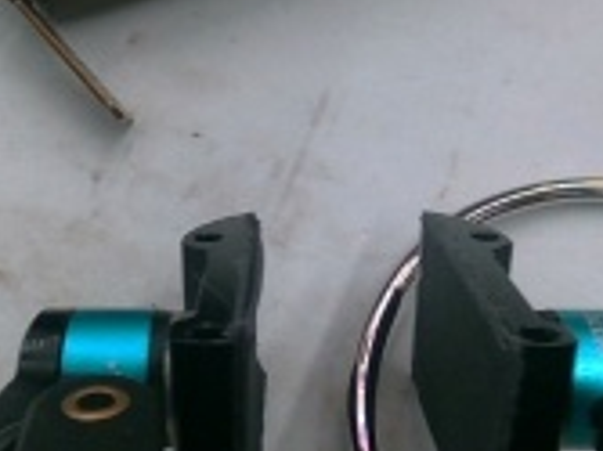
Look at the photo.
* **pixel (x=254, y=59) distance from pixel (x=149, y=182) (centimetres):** 2.8
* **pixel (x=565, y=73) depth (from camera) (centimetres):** 13.6
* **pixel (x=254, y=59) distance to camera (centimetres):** 13.0
